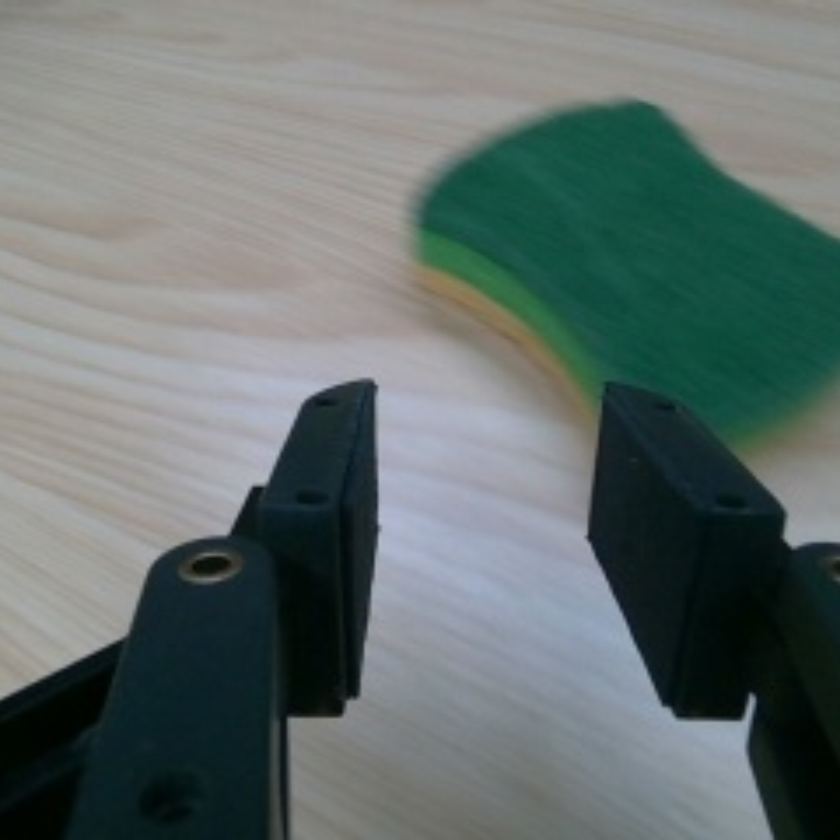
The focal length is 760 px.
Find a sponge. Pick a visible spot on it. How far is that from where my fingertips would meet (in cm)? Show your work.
Where the fingertips would meet: pixel (486, 464), depth ≈ 11.2 cm
Sponge: pixel (663, 292), depth ≈ 16.3 cm
Ahead = object depth - fingertip depth = 16.3 - 11.2 = 5.1 cm
Right of the fingertips ≈ 4.2 cm
Down from the fingertips ≈ -3.4 cm
Total distance = √(ahead² + right² + down²) = √(5.1² + 4.2² + (-3.4)²) = 7.4 cm
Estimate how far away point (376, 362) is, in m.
0.189
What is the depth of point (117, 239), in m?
0.220
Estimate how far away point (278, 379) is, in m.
0.187
